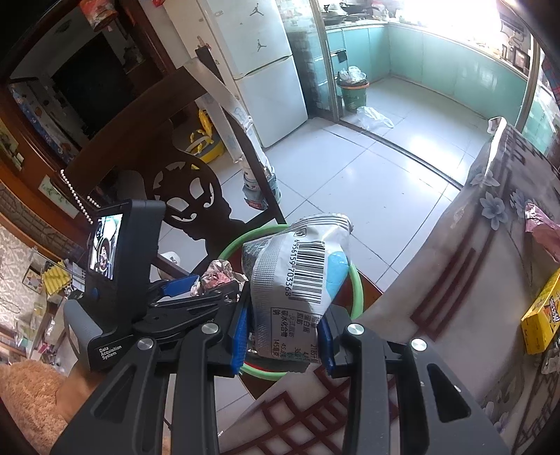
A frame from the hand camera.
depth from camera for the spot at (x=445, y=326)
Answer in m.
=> 0.160 m
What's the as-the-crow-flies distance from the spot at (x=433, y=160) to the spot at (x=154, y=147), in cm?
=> 154.5 cm
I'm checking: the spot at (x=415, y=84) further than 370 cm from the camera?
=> no
